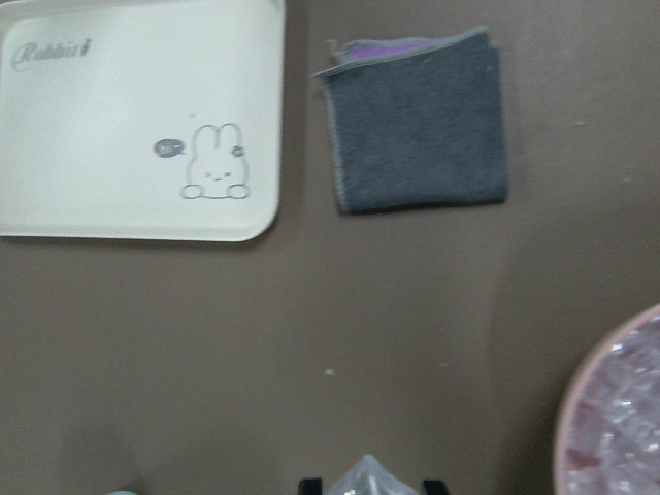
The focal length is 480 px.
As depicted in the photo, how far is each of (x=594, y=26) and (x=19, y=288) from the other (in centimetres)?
52.0

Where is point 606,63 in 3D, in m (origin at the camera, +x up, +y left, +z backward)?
(0.128, -0.193, -0.333)

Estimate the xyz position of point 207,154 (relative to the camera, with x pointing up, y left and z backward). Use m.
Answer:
(0.077, 0.103, -0.398)

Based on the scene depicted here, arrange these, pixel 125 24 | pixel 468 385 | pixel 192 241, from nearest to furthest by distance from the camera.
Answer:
pixel 468 385, pixel 192 241, pixel 125 24

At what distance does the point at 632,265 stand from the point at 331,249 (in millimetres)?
208

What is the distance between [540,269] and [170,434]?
0.31 meters

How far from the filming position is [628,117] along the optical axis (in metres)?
0.33

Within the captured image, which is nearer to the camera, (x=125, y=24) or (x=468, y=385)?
(x=468, y=385)

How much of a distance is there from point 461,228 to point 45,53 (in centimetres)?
41.2

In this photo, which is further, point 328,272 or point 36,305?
point 36,305

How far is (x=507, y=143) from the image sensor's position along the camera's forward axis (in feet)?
1.13

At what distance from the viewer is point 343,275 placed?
0.36 m

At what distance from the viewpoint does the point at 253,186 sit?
38.6 cm

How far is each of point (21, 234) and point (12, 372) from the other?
0.411ft

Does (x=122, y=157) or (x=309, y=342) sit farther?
(x=122, y=157)

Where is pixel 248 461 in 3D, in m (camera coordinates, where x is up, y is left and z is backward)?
(-0.168, 0.065, -0.372)

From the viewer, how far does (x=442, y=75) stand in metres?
0.35

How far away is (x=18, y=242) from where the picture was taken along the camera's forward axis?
438 millimetres

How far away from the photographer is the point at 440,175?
343 mm

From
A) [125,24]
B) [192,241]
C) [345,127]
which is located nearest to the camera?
[345,127]

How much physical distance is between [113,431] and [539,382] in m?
0.34

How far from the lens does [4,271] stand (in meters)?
0.44

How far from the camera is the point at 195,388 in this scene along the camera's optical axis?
387 mm
